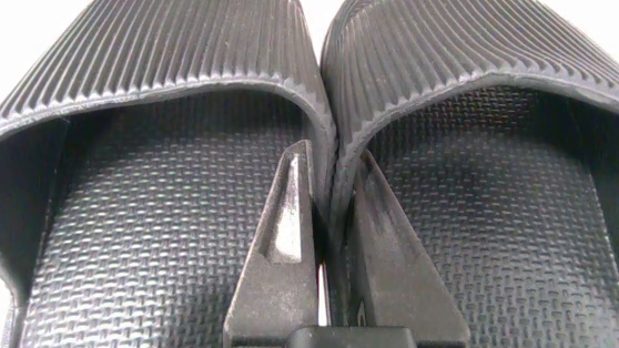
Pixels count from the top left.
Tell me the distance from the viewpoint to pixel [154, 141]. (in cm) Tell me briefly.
It's about 14.5 cm away.
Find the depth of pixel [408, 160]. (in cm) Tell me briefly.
It's about 15.3 cm away.
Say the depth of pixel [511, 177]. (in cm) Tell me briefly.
I'd estimate 15.3 cm.
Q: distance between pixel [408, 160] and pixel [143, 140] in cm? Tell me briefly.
They're about 10.9 cm apart.
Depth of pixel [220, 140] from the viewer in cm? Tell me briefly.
About 14.8 cm.
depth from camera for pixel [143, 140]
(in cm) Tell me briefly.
Maybe 14.4 cm.
